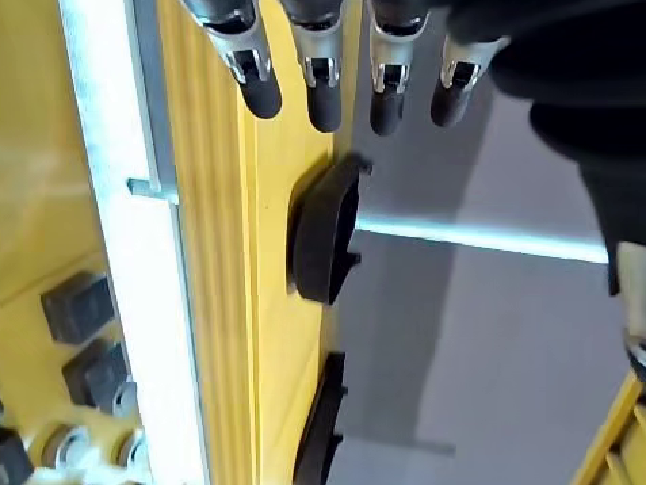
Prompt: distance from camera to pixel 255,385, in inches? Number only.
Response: 12.6

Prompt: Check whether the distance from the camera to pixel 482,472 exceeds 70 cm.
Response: yes

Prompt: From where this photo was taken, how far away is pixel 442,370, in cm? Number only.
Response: 108.6

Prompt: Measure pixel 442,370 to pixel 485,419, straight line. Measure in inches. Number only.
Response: 7.9

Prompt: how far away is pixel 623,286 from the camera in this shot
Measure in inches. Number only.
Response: 3.2

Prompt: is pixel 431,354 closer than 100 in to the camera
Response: yes

